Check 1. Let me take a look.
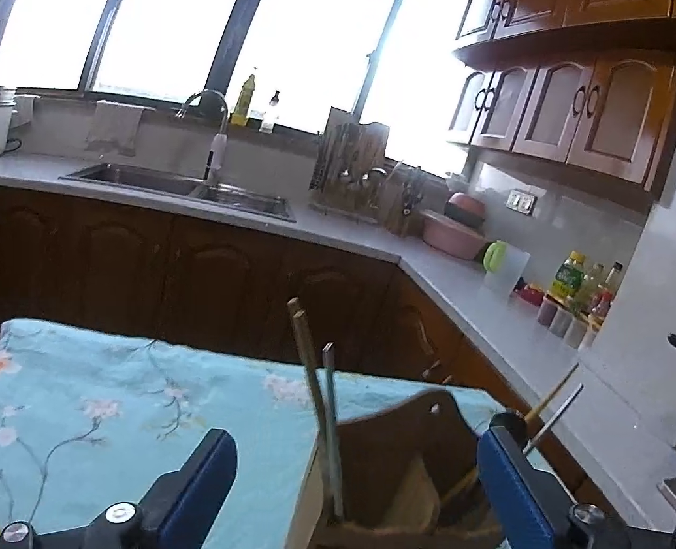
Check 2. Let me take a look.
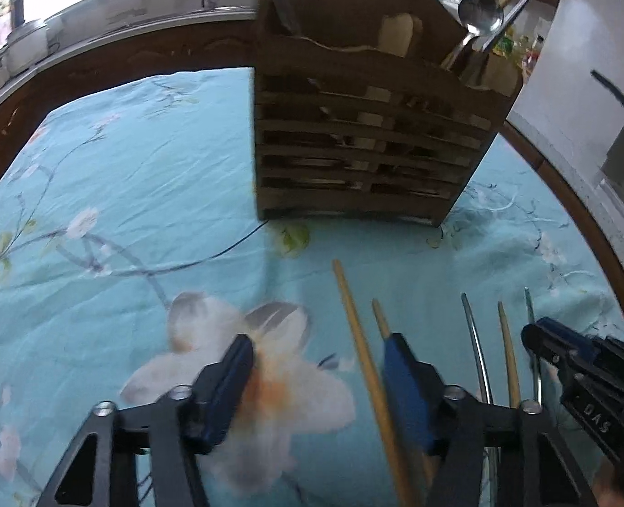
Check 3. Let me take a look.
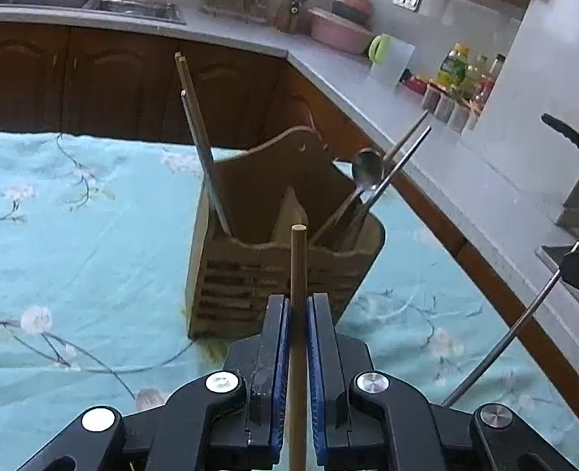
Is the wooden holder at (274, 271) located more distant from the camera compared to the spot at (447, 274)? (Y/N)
N
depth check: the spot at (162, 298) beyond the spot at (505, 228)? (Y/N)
N
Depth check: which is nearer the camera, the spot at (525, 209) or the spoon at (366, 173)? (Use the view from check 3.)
the spoon at (366, 173)
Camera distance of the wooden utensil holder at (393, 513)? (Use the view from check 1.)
25.4 cm
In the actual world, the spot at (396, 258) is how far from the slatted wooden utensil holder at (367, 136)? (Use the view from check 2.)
8.0 cm
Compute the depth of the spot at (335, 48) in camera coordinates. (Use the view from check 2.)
10.0 cm
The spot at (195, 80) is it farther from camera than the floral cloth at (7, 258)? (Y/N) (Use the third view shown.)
Y
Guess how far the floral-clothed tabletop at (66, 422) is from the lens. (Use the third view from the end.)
32.6 cm
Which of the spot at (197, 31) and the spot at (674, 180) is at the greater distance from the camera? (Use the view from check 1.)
the spot at (197, 31)
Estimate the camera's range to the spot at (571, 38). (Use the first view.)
94.3 cm
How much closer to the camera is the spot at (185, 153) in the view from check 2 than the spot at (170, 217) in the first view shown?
90.1 cm
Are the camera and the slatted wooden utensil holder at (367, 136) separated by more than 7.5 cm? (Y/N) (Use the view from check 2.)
Y
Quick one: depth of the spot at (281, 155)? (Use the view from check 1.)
166.9 cm
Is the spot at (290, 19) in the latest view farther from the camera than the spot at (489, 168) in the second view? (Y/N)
Y
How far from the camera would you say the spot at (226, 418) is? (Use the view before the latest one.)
7.7 cm
